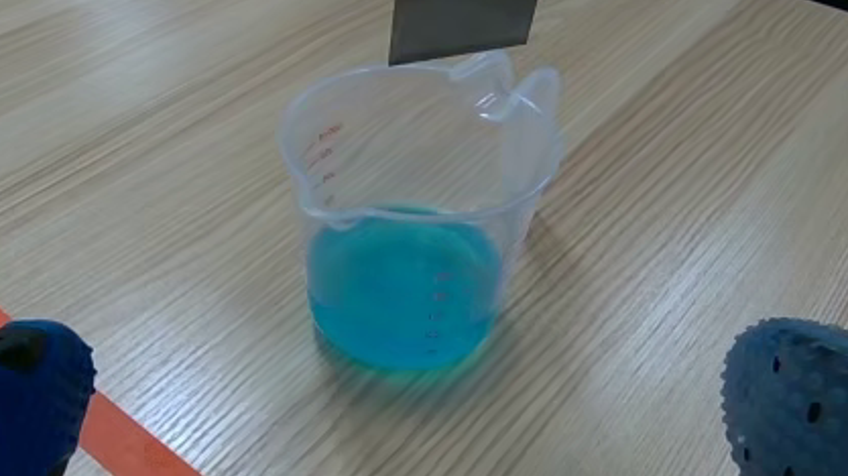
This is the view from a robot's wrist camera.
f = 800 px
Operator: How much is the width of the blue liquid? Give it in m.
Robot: 0.07 meters.
